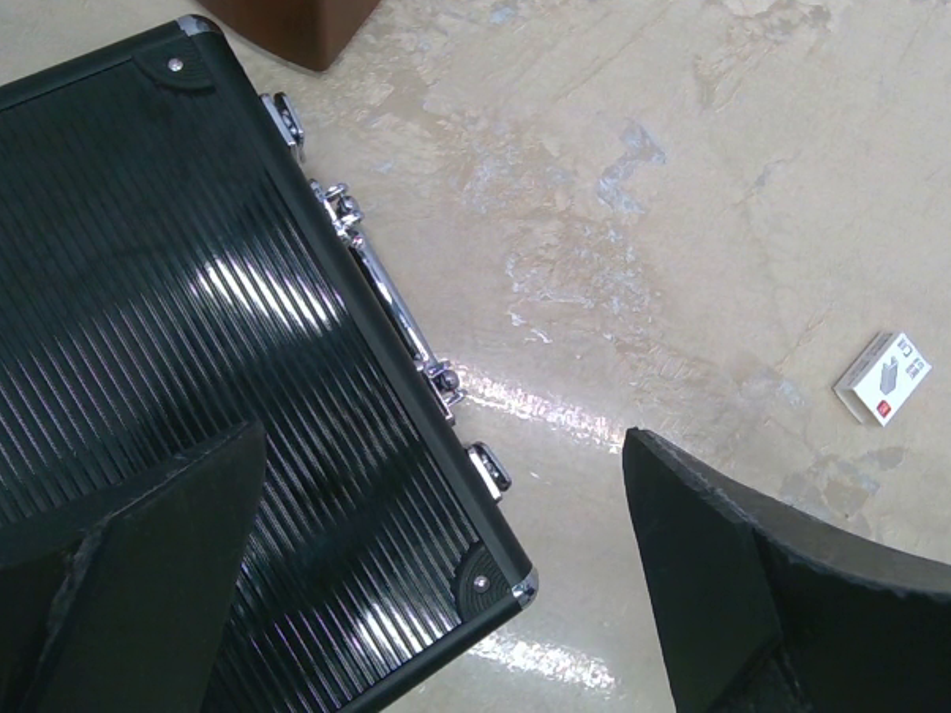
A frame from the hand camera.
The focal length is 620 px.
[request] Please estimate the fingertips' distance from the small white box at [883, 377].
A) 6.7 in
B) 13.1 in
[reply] B
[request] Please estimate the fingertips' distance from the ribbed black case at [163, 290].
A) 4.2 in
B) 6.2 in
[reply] B
